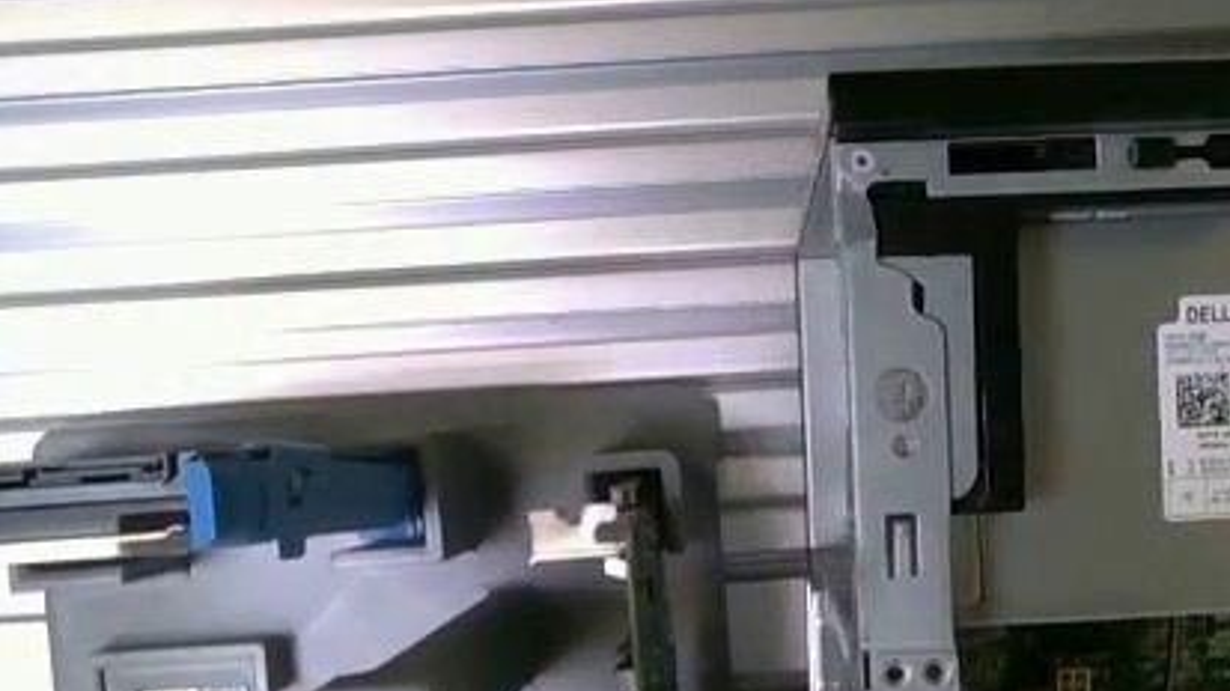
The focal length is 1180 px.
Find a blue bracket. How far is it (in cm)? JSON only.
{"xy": [260, 495], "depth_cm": 22.9}
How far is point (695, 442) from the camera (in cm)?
37.7
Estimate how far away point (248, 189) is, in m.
0.374
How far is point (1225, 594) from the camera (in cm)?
22.5
